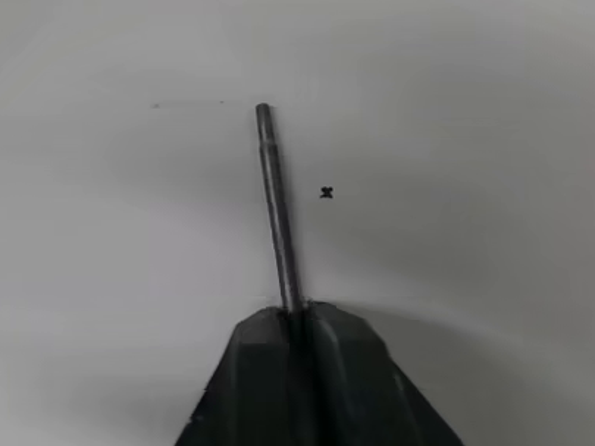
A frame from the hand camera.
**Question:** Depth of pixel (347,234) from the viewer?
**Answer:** About 11.5 centimeters.

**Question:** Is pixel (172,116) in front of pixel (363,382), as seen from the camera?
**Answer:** No.

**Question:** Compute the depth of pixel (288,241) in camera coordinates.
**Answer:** About 11.2 centimeters.

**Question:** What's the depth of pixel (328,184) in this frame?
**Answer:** About 11.6 centimeters.

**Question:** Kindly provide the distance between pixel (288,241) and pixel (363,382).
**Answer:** About 4.5 centimeters.

